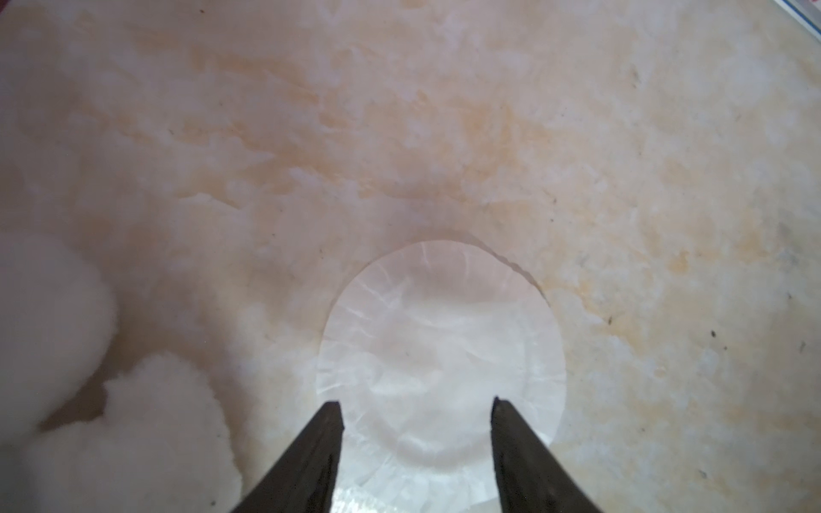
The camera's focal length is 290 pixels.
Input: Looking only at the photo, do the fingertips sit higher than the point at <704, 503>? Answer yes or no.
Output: Yes.
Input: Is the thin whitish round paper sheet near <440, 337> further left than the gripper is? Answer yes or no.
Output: No.
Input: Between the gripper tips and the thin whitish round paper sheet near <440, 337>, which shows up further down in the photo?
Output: The gripper tips.
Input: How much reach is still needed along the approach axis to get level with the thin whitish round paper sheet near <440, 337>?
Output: 4.8 centimetres.
